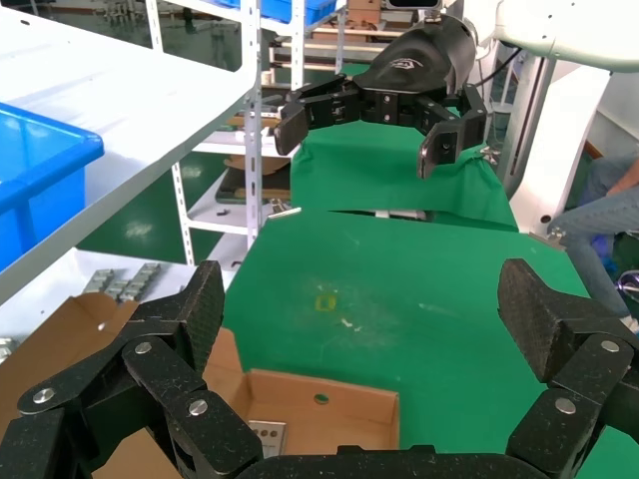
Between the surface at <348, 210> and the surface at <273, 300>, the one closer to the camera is the surface at <273, 300>.
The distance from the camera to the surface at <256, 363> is 0.572 metres.
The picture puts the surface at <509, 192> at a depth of 1.891 metres.
